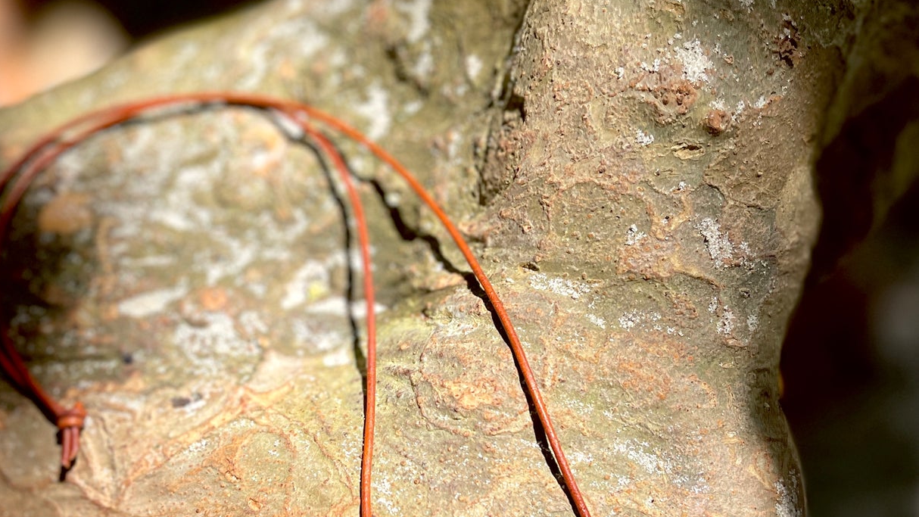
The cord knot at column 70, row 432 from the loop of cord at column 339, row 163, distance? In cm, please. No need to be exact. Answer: 8
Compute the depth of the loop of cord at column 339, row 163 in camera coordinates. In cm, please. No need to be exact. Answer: 28
